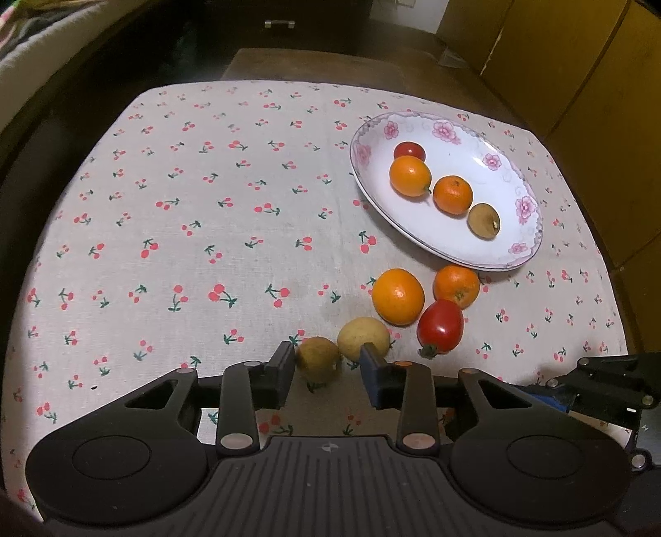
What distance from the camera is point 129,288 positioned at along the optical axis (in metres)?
0.180

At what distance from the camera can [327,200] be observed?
244mm

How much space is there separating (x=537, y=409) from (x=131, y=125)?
1.284 ft

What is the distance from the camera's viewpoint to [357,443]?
0.061 m

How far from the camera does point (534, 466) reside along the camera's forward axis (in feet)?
0.148

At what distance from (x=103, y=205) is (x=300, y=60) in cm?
36.3

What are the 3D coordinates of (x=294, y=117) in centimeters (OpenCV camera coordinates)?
(-3.7, -17.2, 29.4)

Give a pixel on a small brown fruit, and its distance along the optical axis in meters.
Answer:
(318, 358), 0.165 meters

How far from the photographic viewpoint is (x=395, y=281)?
187mm

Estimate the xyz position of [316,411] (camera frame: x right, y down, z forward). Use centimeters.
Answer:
(-0.8, 7.7, 17.1)

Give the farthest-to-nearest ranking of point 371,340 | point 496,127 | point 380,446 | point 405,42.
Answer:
point 405,42, point 496,127, point 371,340, point 380,446

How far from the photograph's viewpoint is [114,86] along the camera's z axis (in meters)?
0.329

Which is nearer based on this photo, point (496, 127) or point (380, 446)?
point (380, 446)

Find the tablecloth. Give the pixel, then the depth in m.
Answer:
[165, 248], 0.199 m

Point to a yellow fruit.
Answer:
(360, 342)

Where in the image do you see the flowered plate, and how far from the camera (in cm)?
[512,194], 26.3 cm

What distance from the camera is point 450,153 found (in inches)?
11.36

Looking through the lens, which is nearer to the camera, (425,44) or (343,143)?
(343,143)

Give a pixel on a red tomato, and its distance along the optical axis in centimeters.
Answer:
(440, 326), 18.1 centimeters

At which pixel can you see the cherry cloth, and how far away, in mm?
(186, 231), 208 mm

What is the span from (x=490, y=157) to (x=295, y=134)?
8.05 inches

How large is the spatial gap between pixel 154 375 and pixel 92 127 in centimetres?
36.7

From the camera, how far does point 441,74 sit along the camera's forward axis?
1.037m
